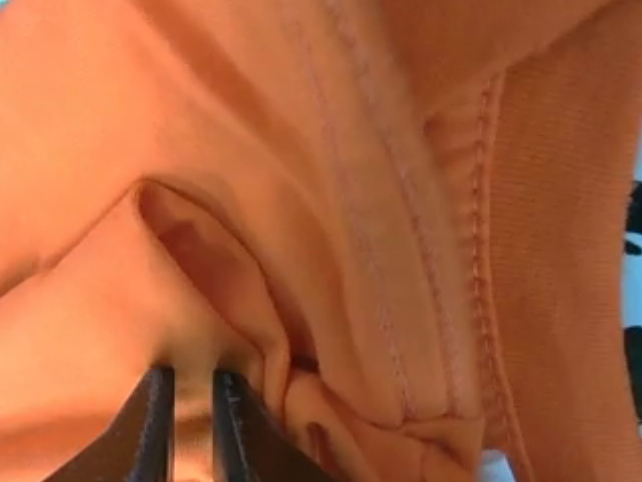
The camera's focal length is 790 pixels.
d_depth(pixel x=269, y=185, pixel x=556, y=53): 2.0cm
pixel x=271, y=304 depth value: 12.9cm
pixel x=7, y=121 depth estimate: 13.2cm
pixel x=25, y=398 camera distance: 15.8cm
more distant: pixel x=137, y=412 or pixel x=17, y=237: pixel x=17, y=237
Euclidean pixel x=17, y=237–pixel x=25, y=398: 3.6cm
